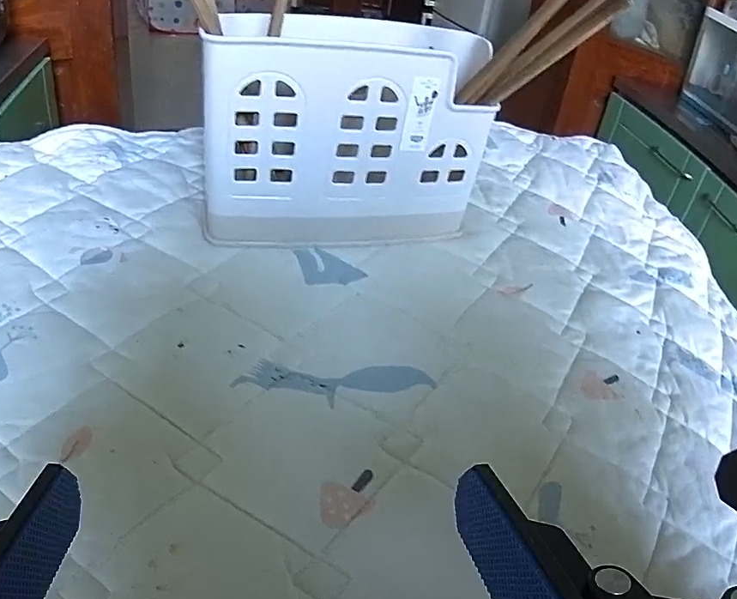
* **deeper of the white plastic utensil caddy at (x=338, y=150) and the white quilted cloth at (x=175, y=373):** The white plastic utensil caddy.
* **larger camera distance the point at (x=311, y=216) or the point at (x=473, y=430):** The point at (x=311, y=216).
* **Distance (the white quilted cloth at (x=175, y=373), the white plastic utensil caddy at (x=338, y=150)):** 7 inches.
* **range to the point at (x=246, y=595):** 7 inches.
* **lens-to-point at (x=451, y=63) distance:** 12 inches.
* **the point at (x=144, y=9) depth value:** 131 inches.
